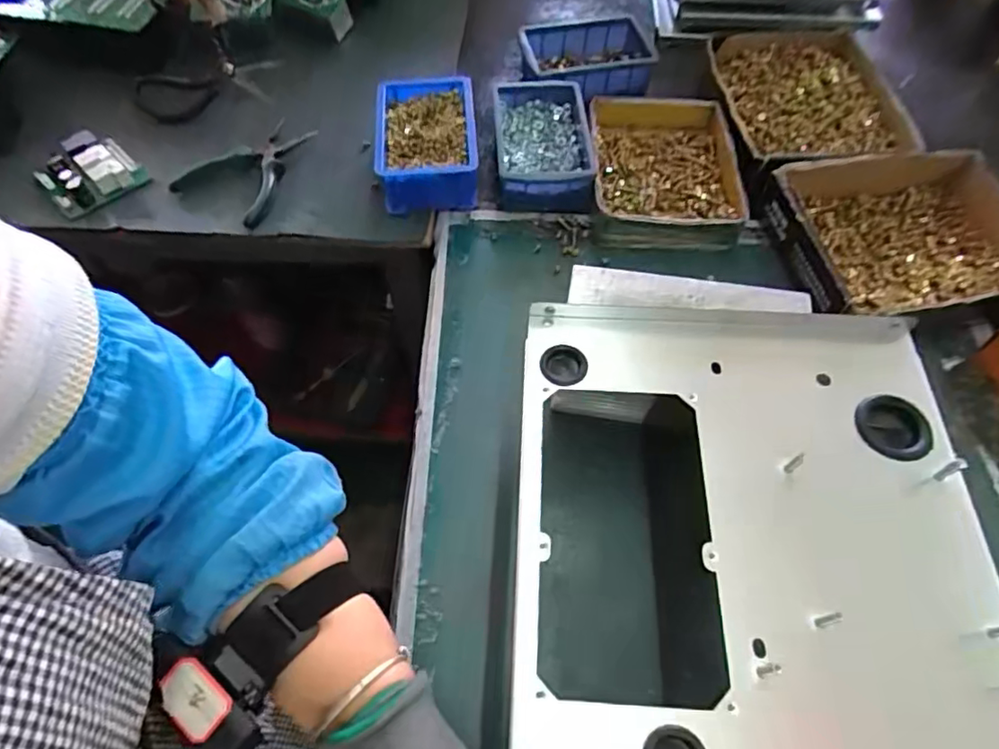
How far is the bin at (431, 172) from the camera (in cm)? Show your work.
Edge pixels: (425, 79), (425, 210)
True size across the view ~ 13.6 cm
Size in the image = 210 - 79 = 131 px
Focal length ~ 590 px
Distance from the camera = focal length * true size / size in the image = 590 * 13.6 / 131 = 61.3 cm
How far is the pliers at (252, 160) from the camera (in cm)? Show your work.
Edge pixels: (314, 130), (250, 229)
True size across the view ~ 12.5 cm
Size in the image = sqrt((314 - 250)**2 + (229 - 130)**2) = 118 px
Distance from the camera = focal length * true size / size in the image = 590 * 12.5 / 118 = 62.5 cm
